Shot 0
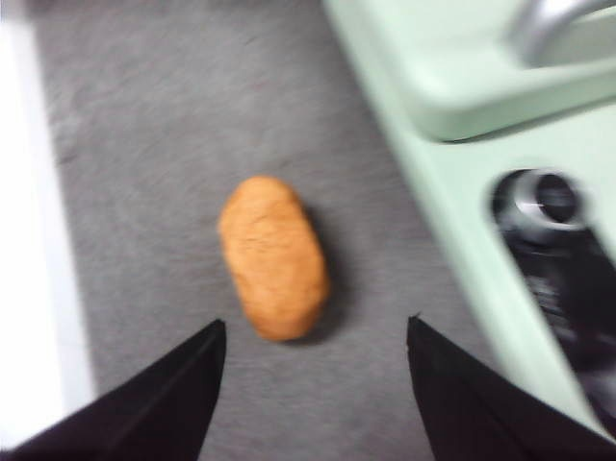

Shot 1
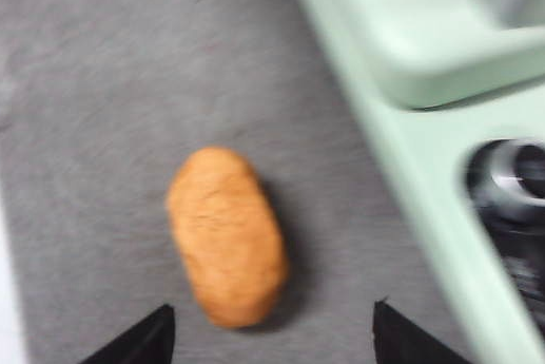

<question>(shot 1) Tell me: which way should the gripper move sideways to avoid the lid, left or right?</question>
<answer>Left.</answer>
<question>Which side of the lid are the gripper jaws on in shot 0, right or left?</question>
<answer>Left.</answer>
